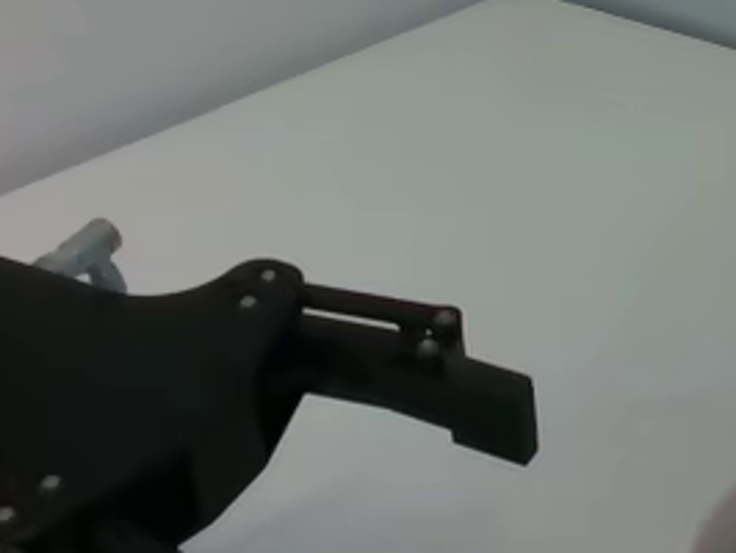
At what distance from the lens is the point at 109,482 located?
327mm

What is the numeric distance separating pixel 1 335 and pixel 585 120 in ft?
1.29

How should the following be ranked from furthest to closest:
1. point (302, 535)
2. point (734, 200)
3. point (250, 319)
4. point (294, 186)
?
point (294, 186)
point (734, 200)
point (302, 535)
point (250, 319)

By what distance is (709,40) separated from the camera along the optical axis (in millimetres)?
761

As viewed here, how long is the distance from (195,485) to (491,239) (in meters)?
0.31

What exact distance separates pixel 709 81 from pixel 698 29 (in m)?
0.06

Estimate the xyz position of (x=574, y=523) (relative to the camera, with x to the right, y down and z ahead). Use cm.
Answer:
(5.7, 6.8, 46.3)

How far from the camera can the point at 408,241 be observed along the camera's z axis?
0.65 m

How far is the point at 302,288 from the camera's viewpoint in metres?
0.37

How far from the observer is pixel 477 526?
474mm

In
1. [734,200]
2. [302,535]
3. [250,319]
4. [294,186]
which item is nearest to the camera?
[250,319]

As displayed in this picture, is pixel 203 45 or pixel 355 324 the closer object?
pixel 355 324

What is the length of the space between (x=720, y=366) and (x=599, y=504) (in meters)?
0.07

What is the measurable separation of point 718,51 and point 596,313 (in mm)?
233

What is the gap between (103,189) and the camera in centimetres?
79.0

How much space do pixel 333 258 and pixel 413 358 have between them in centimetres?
30.9

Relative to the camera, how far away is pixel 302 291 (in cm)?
36.8

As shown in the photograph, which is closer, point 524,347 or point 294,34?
point 524,347

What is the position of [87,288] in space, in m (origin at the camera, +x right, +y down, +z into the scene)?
(-0.060, 0.002, 0.378)

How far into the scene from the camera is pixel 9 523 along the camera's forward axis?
12.71 inches

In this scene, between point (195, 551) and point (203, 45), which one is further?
point (203, 45)

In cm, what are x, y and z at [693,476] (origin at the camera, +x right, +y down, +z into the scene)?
(9.1, 5.7, 46.6)

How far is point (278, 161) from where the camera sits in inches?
30.18
